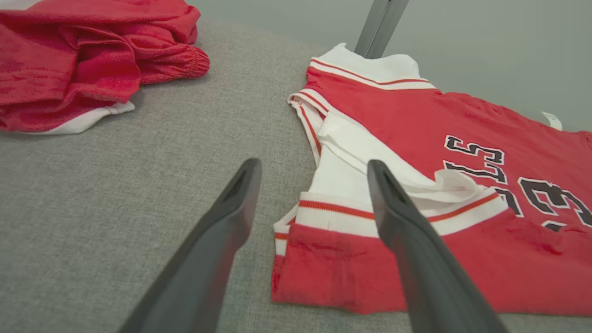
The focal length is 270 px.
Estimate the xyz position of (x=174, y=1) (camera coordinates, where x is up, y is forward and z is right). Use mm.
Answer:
(162, 252, -119)

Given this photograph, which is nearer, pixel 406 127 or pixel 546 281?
pixel 546 281

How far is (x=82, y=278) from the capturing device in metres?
0.127

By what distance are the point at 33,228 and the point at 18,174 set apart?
40mm

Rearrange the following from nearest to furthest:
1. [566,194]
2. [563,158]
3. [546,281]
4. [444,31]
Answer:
1. [546,281]
2. [566,194]
3. [563,158]
4. [444,31]

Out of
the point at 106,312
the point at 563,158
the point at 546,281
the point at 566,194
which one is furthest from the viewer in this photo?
the point at 563,158

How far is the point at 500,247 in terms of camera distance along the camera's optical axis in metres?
0.182

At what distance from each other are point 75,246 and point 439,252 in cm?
16.2

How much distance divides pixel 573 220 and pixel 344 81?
244mm

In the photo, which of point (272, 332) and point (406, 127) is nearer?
point (272, 332)

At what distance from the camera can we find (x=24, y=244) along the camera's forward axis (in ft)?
0.425

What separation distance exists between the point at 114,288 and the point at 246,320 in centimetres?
6.4

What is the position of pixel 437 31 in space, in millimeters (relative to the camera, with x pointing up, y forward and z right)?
(319, 597, 335)

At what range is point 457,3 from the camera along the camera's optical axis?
1.797ft

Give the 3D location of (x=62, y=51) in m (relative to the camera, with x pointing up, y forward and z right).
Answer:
(0.077, 0.172, -0.155)

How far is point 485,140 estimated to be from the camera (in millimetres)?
267

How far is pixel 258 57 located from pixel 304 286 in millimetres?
238

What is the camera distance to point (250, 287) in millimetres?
140

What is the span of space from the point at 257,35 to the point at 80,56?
0.643ft

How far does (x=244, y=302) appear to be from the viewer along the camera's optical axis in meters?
0.135

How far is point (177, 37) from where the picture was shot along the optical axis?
23.2 centimetres

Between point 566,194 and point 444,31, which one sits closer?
point 566,194

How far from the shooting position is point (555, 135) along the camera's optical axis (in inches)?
12.64
